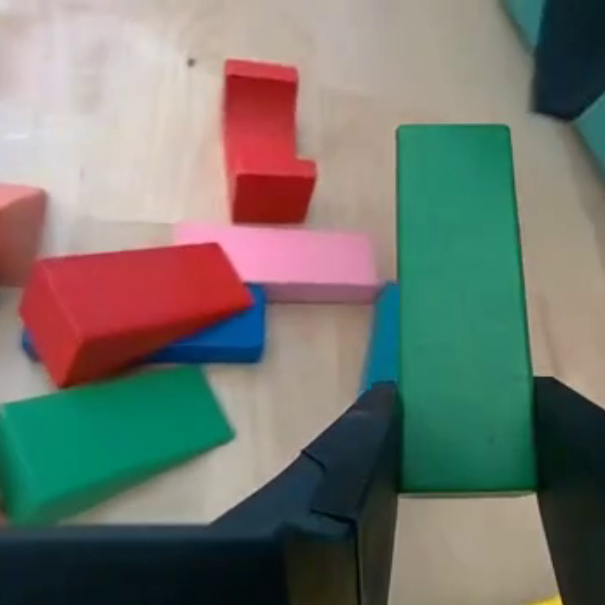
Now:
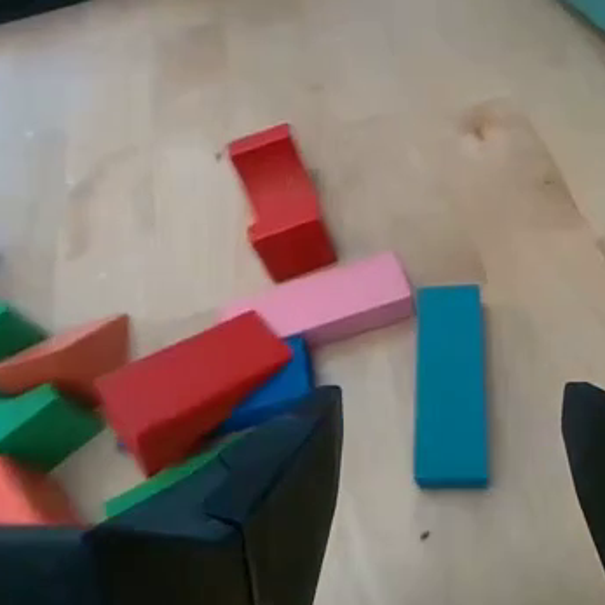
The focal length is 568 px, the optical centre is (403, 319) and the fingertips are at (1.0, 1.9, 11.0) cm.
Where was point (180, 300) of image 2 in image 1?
[117, 201]
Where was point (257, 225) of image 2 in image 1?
[242, 158]
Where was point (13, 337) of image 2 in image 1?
out of view
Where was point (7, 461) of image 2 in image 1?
out of view
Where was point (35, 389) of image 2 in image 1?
out of view
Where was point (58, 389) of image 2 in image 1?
out of view
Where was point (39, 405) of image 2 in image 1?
out of view
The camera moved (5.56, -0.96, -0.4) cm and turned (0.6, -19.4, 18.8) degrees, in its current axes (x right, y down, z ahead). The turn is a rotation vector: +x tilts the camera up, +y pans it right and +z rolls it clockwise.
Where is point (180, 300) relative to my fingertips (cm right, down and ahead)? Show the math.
In image 1: (117, 201)
Lens distortion: small
Without the rotation = (117, 201) rotated by (-0.6, 19.4, -18.8) degrees = (309, 278)
Disparity in x = 309 - 180 = 129 px
Pixels from centre = 309 - 403 = -94 px
Depth = (focal length * move right - pixels from centre * move ahead) / disparity = (568 * 5.56 - (-94) * (-0.4)) / 129 = (3158.08 - 37.6) / 129 = 3120.48 / 129 = 24.2 cm
Right of the camera = (x - centre x) * depth / focal length = (180 - 403) * 24.2 / 568 = -9.5 cm
Down from the camera = (y - centre y) * depth / focal length = (300 - 319) * 24.2 / 568 = -0.8 cm
From the fingertips = (right, down, depth) - fingertips = (-9.5, -0.8, 24.2) - (1.0, 1.9, 11.0) = (-10.5, -2.7, 13.2) cm
Between the fingers? no
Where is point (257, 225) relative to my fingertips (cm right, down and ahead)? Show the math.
In image 1: (242, 158)
Lens distortion: small
Without the rotation = (242, 158) rotated by (-0.6, 19.4, -18.8) degrees = (396, 199)
Disparity in x = 396 - 257 = 139 px
Pixels from centre = 396 - 403 = -7 px
Depth = (focal length * move right - pixels from centre * move ahead) / disparity = (568 * 5.56 - (-7) * (-0.4)) / 139 = (3158.08 - 2.8) / 139 = 3155.28 / 139 = 22.7 cm
Right of the camera = (x - centre x) * depth / focal length = (257 - 403) * 22.7 / 568 = -5.8 cm
Down from the camera = (y - centre y) * depth / focal length = (225 - 319) * 22.7 / 568 = -3.8 cm
From the fingertips = (right, down, depth) - fingertips = (-5.8, -3.8, 22.7) - (1.0, 1.9, 11.0) = (-6.8, -5.7, 11.7) cm
Between the fingers? no
